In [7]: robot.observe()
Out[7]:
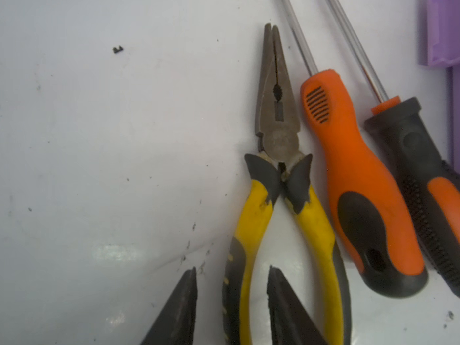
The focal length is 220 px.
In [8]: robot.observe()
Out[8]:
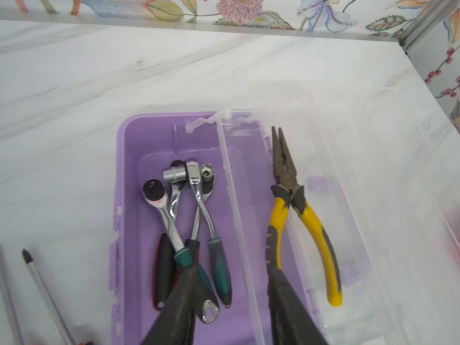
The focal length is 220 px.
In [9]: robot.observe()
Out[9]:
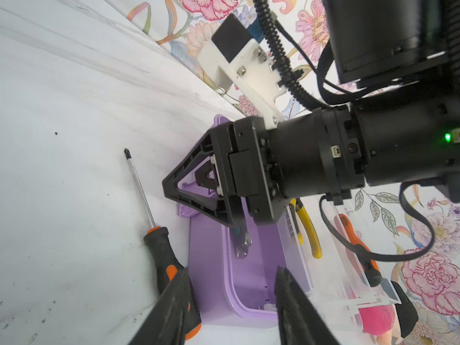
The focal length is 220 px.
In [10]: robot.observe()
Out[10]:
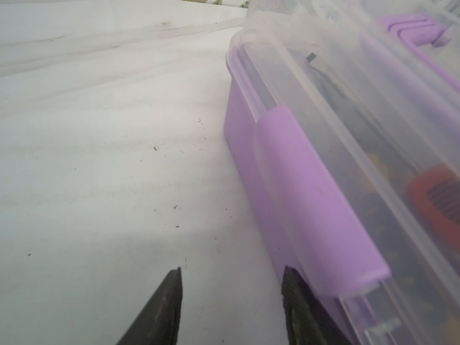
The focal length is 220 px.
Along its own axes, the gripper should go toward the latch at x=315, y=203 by 3 cm to the right and 4 cm up.
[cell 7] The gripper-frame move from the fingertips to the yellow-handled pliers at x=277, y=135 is 2 cm to the right, 5 cm up and 4 cm forward.
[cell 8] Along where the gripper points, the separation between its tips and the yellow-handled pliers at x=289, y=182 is 12 cm.
